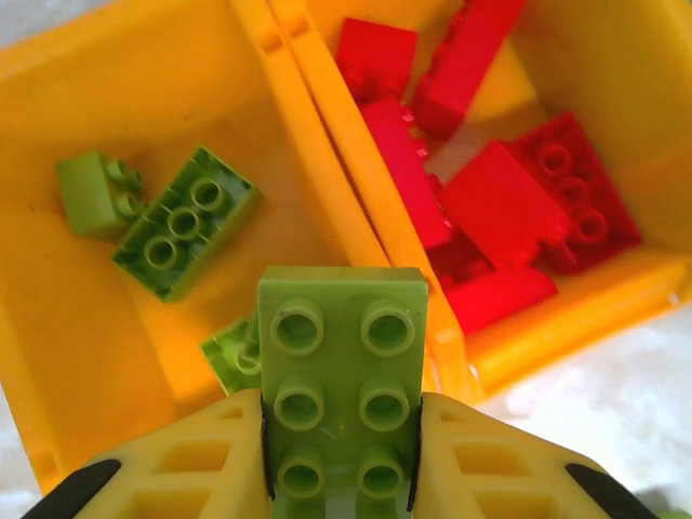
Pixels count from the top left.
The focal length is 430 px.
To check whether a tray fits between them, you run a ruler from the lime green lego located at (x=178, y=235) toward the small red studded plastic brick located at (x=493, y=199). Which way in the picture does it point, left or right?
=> right
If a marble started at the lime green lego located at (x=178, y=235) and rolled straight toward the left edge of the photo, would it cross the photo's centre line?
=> no
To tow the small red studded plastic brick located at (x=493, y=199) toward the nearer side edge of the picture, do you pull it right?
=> yes
